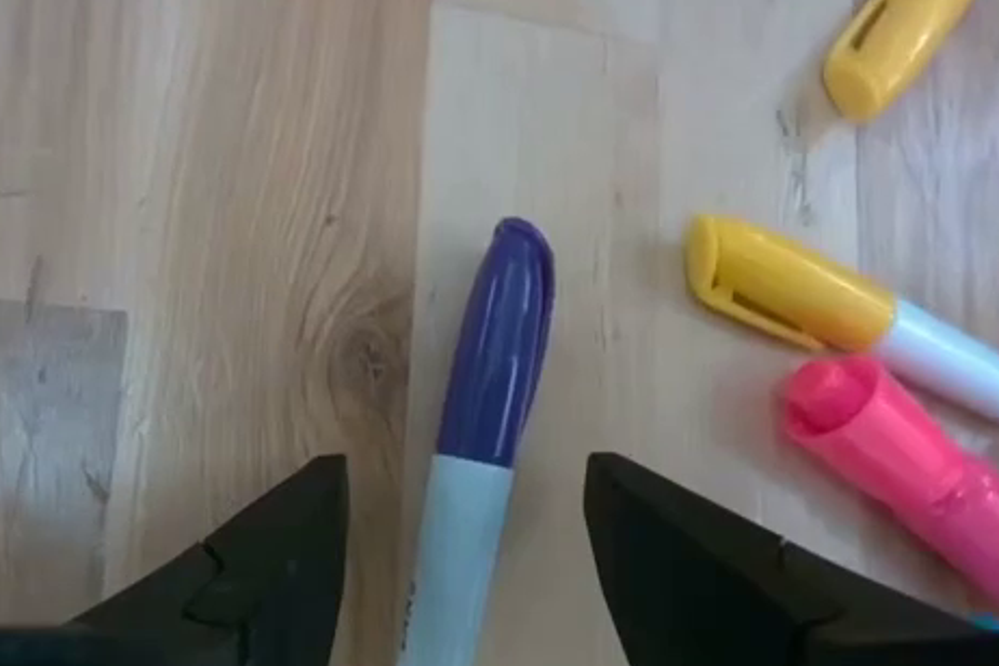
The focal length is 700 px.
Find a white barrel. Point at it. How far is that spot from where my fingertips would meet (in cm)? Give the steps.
Where the fingertips would meet: at (473, 490), depth: about 11.0 cm
White barrel: at (939, 360), depth: about 12.4 cm
Forward = object depth - fingertip depth = 12.4 - 11.0 = 1.4 cm
Right of the fingertips: about 8.5 cm
Down from the fingertips: about -2.1 cm
Distance = sqrt(forward^2 + right^2 + down^2) = sqrt(1.4^2 + 8.5^2 + (-2.1)^2) = 8.9 cm
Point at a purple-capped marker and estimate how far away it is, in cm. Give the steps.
Position in the image: (498, 360)
Opposite edges: (428, 479), (508, 496)
Size in pixels = sqrt((508 - 428)^2 + (496 - 479)^2) = 82 px
Actual size: about 1.2 cm
Distance = focal length * actual size / size in pixels = 700 * 1.2 / 82 = 10.2 cm
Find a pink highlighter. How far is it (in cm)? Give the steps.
Position in the image: (859, 422)
Opposite edges: (916, 532), (977, 456)
Size in pixels = sqrt((977 - 916)^2 + (532 - 456)^2) = 97 px
Actual size: about 1.6 cm
Distance = focal length * actual size / size in pixels = 700 * 1.6 / 97 = 11.5 cm
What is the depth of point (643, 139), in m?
0.126
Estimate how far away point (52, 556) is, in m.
0.099
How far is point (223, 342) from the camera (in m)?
0.107
